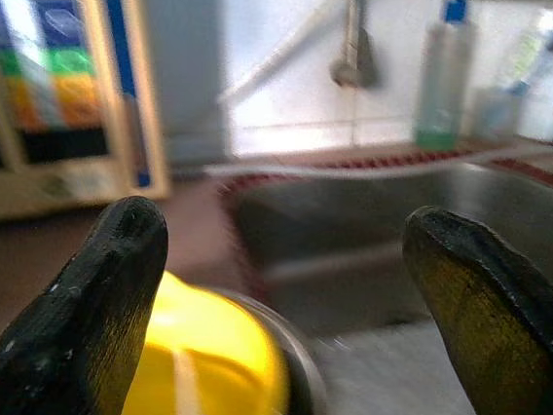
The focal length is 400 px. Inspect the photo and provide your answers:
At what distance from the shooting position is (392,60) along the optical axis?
55.9 centimetres

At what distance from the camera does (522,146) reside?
576mm

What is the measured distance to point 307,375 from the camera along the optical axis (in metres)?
0.178

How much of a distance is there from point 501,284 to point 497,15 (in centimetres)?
64.8

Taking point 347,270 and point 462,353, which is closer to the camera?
point 462,353

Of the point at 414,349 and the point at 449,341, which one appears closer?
the point at 449,341

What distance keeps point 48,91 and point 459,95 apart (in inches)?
19.64

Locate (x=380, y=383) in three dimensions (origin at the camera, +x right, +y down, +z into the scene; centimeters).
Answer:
(4.6, 7.8, 17.5)

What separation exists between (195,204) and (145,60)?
0.147 meters

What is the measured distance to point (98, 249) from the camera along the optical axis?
0.240 feet

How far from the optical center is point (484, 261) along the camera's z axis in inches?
2.90

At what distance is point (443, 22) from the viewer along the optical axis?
20.28 inches

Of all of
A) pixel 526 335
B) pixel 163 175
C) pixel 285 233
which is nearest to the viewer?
pixel 526 335

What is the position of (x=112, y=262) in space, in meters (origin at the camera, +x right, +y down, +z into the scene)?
(-0.030, 0.010, 0.070)

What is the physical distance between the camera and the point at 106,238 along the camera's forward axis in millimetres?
77

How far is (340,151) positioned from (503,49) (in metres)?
0.299

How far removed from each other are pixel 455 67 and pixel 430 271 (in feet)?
1.710

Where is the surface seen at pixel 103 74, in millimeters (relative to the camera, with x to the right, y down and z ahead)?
(-141, -108, 317)

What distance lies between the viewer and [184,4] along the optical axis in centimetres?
45.5

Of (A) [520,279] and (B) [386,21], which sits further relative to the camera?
(B) [386,21]

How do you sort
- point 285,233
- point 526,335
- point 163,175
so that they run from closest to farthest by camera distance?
point 526,335 < point 163,175 < point 285,233

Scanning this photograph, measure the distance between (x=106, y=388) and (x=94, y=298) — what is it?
0.017 m

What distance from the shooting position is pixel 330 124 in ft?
1.872
